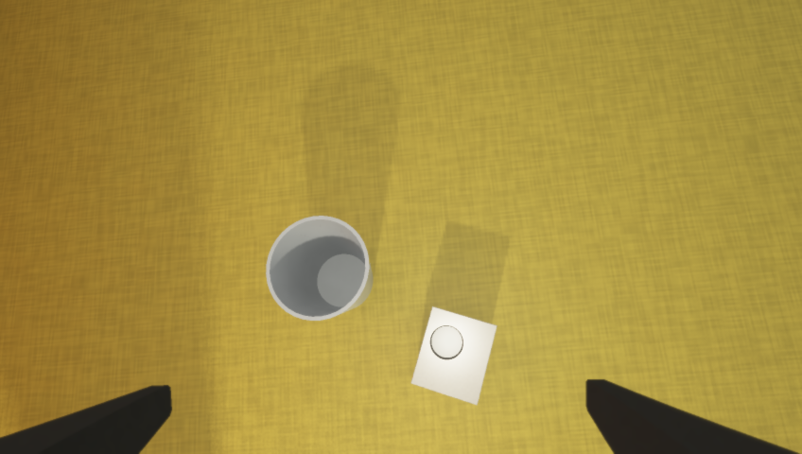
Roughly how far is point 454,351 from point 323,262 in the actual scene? Around 15.1 cm.
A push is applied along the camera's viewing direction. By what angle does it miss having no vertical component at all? Around 75°.
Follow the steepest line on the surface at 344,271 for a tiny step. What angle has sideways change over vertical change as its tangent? Around 90°.
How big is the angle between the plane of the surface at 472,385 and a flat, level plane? Around 0°.
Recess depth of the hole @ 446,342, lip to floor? Around 3.6 cm.
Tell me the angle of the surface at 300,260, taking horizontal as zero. Around 82°.
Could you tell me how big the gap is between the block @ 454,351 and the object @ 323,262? Around 5.6 cm.
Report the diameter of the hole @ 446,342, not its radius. Around 2.7 cm.
